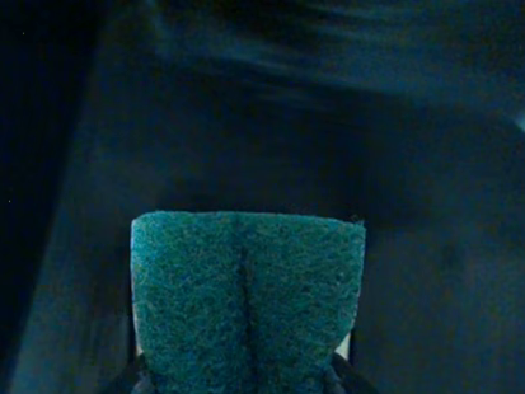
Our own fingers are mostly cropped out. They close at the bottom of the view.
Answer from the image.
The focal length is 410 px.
(1) Checking: how far is the green sponge at pixel x=243, y=299 from my camera right now?
Solution: around 4 inches
